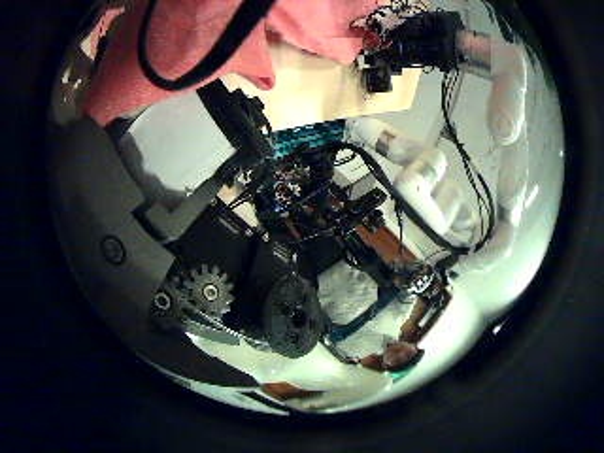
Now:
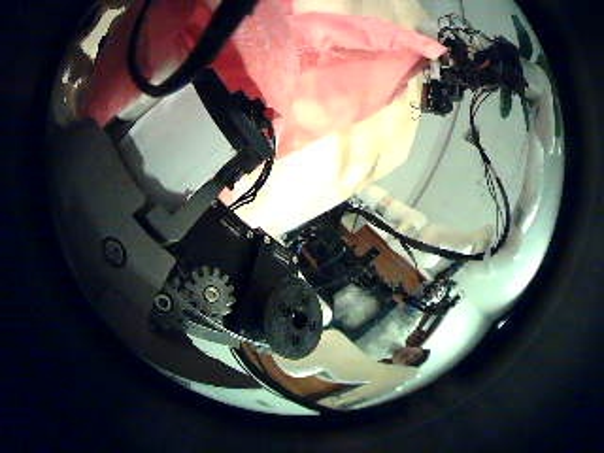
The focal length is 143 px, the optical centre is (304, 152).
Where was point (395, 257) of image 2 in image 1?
[391, 240]
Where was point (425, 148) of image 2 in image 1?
[429, 112]
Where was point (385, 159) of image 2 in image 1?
hidden
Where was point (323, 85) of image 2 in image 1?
out of view
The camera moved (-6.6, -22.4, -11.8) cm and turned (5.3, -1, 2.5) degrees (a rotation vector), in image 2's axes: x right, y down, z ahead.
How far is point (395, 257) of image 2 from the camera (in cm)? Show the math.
Match in image 1: (391, 240)
Lens distortion: too large to triangulate
Depth ~ 119.5 cm
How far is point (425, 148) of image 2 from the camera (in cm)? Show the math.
Match in image 1: (429, 112)
Lens distortion: too large to triangulate
Depth ~ 94.3 cm
